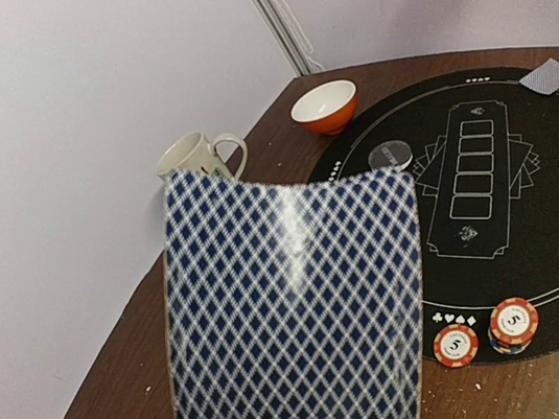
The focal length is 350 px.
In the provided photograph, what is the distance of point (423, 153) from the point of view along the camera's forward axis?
0.437 m

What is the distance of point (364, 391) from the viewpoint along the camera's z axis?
0.062 meters

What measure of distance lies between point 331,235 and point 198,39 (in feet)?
2.322

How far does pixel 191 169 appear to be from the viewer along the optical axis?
479 millimetres

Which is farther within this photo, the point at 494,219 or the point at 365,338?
the point at 494,219

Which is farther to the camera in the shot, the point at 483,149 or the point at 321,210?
the point at 483,149

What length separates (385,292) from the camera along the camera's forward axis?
6.8 cm

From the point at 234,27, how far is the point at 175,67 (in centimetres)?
19.2

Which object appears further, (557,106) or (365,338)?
(557,106)

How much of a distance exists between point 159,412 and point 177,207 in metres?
0.414

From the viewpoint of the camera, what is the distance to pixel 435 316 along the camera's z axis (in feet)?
0.945

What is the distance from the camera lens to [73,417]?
44.5 cm

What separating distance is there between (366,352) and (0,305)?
0.580 metres

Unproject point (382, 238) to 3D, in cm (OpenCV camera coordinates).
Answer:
(2.2, 0.6, 7.2)

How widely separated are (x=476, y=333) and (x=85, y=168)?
58.3cm

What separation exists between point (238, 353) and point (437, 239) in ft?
1.068

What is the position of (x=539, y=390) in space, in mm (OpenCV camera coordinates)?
(202, 139, 195)

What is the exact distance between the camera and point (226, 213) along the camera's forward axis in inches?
2.97

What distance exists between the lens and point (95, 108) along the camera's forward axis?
52.3 centimetres

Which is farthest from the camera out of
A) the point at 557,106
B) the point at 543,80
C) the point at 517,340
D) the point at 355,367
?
the point at 543,80

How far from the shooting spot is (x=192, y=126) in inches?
26.23

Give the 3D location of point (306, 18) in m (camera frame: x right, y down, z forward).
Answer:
(0.059, -0.464, 0.767)

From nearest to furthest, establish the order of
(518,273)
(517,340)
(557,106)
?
(517,340)
(518,273)
(557,106)
